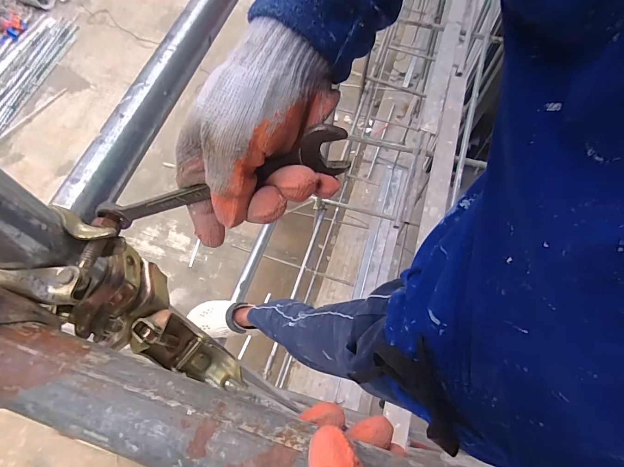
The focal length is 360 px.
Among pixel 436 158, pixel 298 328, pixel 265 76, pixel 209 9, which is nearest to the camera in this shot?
pixel 265 76

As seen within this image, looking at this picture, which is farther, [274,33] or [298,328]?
[298,328]

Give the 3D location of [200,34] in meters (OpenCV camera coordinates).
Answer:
(-0.134, -0.239, 0.429)

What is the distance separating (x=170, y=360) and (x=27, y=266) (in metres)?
0.171

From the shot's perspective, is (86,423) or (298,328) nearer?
(86,423)

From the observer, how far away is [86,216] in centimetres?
33.3

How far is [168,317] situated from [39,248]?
133mm

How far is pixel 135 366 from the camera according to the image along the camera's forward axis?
0.668ft

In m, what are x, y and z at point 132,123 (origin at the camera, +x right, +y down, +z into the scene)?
(-0.183, -0.112, 0.364)

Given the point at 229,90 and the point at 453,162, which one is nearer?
the point at 229,90

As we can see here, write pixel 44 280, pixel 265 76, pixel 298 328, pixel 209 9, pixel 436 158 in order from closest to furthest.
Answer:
pixel 265 76 → pixel 44 280 → pixel 209 9 → pixel 298 328 → pixel 436 158

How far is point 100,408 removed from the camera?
0.184 m

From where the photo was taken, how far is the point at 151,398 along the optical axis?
7.37 inches

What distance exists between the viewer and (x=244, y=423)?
7.26 inches

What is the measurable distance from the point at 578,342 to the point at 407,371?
0.767ft

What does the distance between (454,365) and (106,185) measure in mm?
381

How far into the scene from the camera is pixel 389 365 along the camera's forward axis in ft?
1.418

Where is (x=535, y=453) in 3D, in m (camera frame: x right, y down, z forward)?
(0.179, 0.177, 0.286)

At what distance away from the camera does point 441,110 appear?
2509 mm

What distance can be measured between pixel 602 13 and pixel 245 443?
0.275 metres

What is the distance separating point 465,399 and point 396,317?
0.136 m

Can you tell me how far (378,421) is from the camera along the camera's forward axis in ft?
0.713

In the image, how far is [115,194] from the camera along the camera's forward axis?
353 mm
